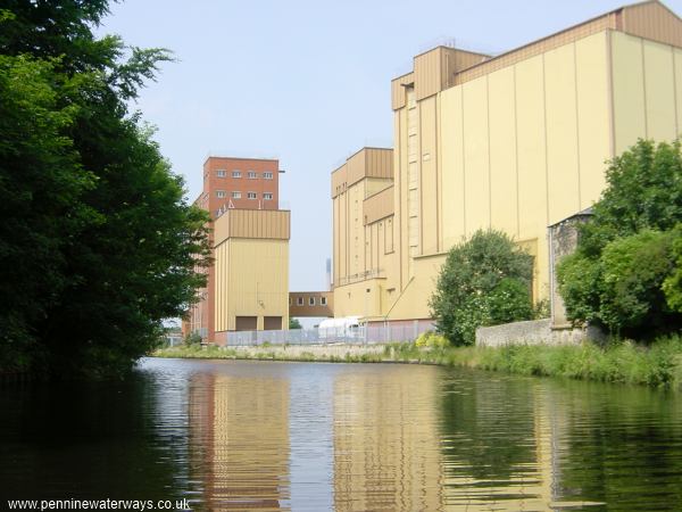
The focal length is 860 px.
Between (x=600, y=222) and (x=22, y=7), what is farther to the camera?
(x=600, y=222)

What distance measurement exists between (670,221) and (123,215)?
1744 cm

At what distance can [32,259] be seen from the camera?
15203mm

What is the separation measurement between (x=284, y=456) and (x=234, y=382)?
18902 mm

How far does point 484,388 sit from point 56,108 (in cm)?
1228

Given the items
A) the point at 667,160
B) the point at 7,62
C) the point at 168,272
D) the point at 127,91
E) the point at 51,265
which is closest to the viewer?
the point at 7,62

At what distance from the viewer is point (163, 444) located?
33.3 ft

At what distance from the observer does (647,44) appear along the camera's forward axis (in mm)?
52438

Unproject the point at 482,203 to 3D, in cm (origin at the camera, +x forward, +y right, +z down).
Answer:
(6016, 992, -370)

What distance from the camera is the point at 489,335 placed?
136ft

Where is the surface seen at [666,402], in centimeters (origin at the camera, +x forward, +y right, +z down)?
(1608, 610, 274)

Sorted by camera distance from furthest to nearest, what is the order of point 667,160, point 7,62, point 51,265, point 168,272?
point 168,272, point 667,160, point 51,265, point 7,62

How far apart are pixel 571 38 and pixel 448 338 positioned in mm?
20862

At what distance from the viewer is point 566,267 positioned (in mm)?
29875

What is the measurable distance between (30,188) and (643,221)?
20984mm

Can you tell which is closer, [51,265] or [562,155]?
[51,265]

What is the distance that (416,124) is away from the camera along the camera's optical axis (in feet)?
230

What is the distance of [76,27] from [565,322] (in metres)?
20.3

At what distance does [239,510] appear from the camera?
608cm

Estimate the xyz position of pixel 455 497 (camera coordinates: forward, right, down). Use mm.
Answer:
(6504, 866, 1830)

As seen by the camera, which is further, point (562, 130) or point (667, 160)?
point (562, 130)

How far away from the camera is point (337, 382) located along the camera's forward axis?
26.9 metres

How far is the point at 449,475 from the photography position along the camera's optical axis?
7645mm
